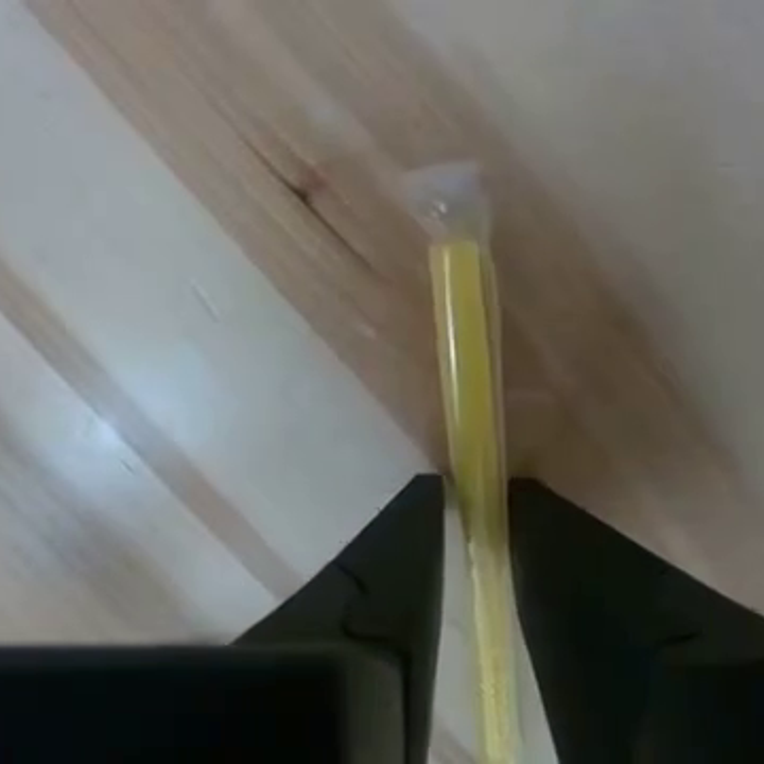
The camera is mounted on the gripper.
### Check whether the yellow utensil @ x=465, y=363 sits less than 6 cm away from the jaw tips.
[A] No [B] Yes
[B] Yes

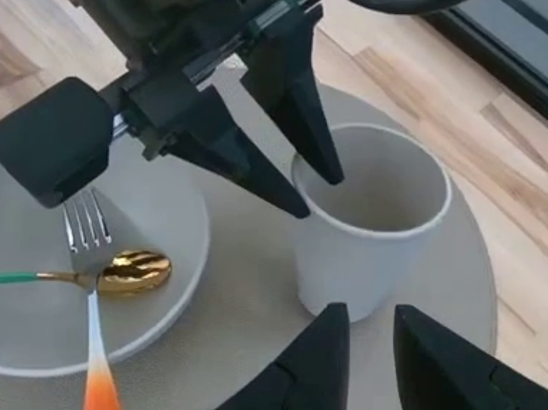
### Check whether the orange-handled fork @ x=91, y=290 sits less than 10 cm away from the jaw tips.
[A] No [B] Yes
[A] No

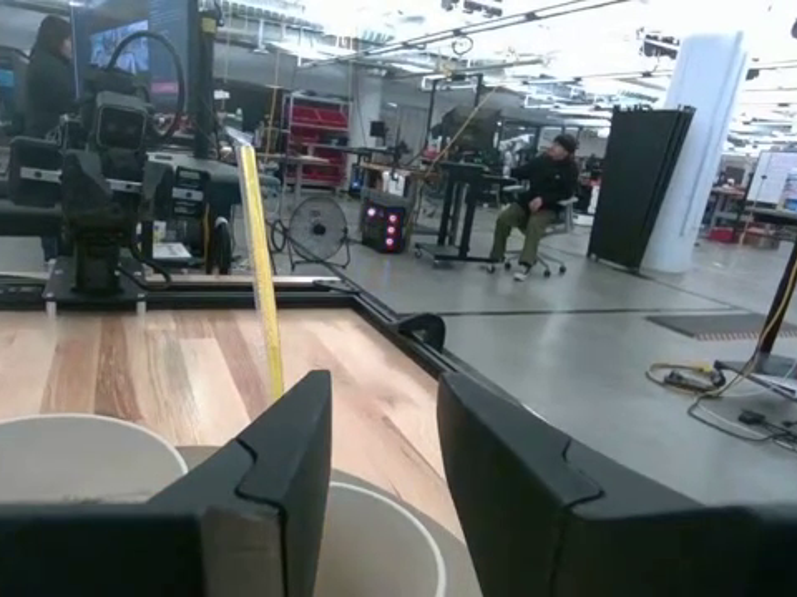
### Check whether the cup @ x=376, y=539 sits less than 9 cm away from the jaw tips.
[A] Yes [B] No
[B] No

